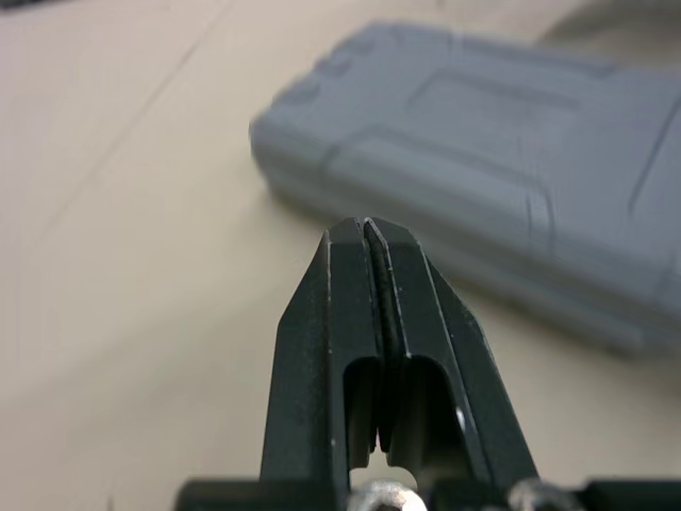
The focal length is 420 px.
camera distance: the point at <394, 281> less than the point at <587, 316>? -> yes
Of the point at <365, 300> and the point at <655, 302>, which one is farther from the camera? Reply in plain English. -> It would be the point at <655, 302>.
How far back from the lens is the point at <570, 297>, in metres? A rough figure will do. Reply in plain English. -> Somewhere near 0.13m.
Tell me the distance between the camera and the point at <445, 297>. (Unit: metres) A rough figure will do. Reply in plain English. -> 0.07m from the camera.
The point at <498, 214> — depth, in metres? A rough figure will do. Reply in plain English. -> Close to 0.13m.
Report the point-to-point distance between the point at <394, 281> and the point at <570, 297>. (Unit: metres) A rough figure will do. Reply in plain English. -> Just about 0.09m.
